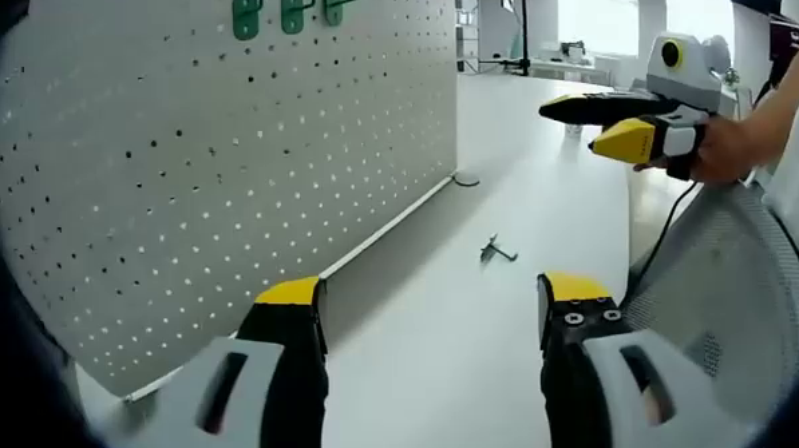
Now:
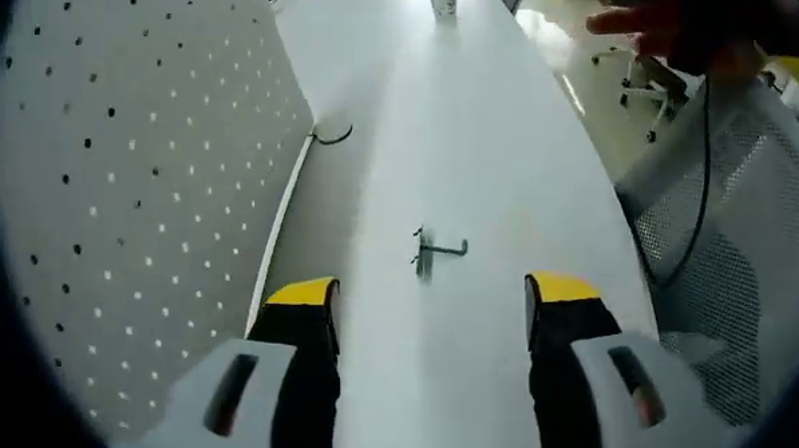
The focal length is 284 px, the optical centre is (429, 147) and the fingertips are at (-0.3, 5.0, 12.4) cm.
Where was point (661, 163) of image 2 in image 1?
[659, 250]
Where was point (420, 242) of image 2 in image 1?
[490, 242]
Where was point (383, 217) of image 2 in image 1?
[475, 230]
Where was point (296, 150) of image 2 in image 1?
[436, 180]
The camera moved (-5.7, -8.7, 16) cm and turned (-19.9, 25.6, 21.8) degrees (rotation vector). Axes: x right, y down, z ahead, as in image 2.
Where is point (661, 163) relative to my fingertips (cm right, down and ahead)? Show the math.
Same point in image 1: (659, 250)
Lens distortion: too large to triangulate
Estimated depth ≈ 19.8 cm
Right of the camera ≈ 21.6 cm
Down from the camera ≈ 1.5 cm
From the fingertips = (right, down, depth) − fingertips = (21.6, 1.5, 19.8) − (-0.3, 5.0, 12.4) = (21.9, -3.5, 7.4) cm
If I closed now, would that point be between the fingertips? no
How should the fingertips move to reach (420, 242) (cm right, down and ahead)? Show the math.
Same point in image 1: (490, 242)
Lens distortion: small
With the camera's turn undone = (490, 242) rotated by (19.9, -25.6, -21.8) degrees = (374, 137)
Parallax in y = 137 − 242 = -105 px
Pixels from centre = 137 − 147 = -10 px
Depth = (focal length × move down − pixels from centre × move ahead) / parallax = (284 × (-8.7) − (-10) × 16) / (-105) = (-2470.8 − (-160)) / (-105) = -2310.8 / (-105) = 22.0 cm
Right of the camera ≈ -0.7 cm
Down from the camera ≈ 7.6 cm
From the fingertips = (right, down, depth) − fingertips = (-0.7, 7.6, 22.0) − (-0.3, 5.0, 12.4) = (-0.4, 2.6, 9.6) cm
If I closed now, would that point be between the fingertips? no
